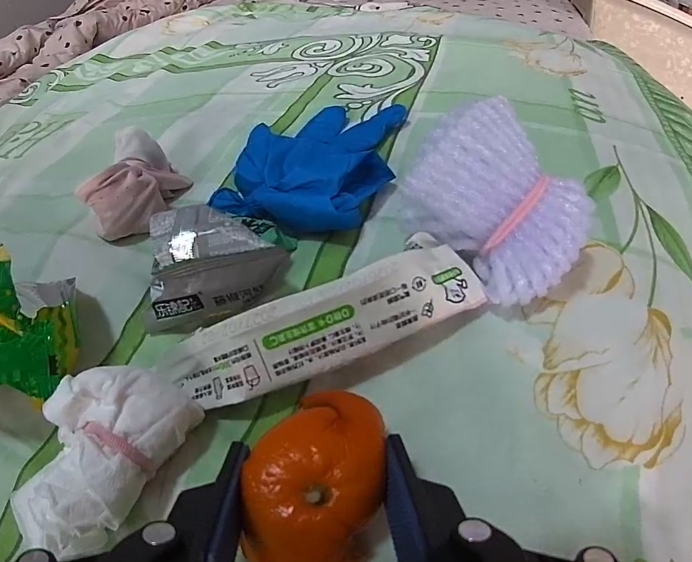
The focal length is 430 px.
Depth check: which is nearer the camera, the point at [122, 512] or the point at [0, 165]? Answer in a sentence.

That's the point at [122, 512].

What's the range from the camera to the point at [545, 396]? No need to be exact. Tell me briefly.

0.14 meters, roughly.

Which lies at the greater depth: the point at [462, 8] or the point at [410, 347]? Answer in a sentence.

The farther one is the point at [462, 8].

